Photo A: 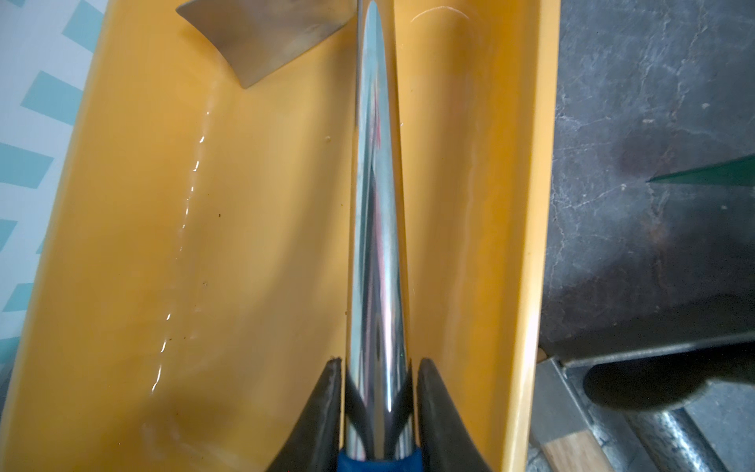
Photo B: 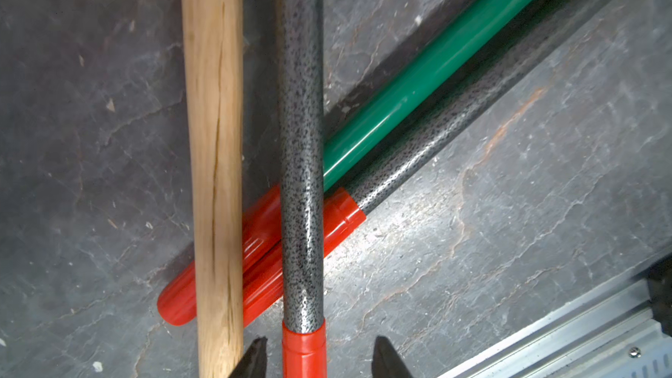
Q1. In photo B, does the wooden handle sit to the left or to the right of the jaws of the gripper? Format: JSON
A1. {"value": "left"}

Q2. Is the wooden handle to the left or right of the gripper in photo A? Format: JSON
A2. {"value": "right"}

